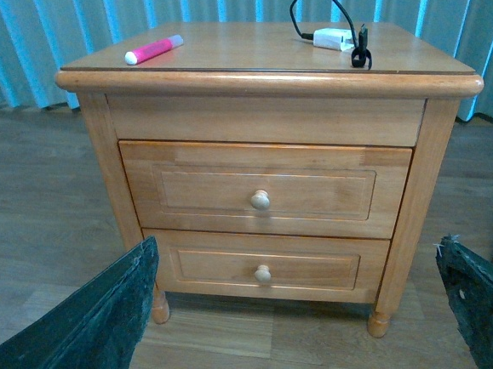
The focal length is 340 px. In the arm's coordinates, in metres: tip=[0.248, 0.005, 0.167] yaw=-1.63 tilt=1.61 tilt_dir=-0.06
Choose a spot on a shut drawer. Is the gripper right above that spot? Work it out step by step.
Shut drawer: at (204, 195)
Going straight down, the gripper lands: below the picture
Error right in the picture: about -0.098 m
Error up in the picture: about 0.321 m
Picture right, in the arm's axes = (cos(yaw), sin(yaw)) = (cos(-1.63), sin(-1.63)) = (-0.059, -0.998)
Picture up, in the arm's axes = (-sin(yaw), cos(yaw)) = (0.998, -0.059)
Move = error right * picture right + error up * picture up = -0.098 * (-0.059, -0.998) + 0.321 * (0.998, -0.059) = (0.326, 0.079) m
Target = tip + move = (0.248, 0.005) + (0.326, 0.079) = (0.574, 0.084) m
Length of the move = sqrt(0.326^2 + 0.079^2) = 0.335 m
Lined up (within 0.02 m)? 0.335 >= 0.02, so no
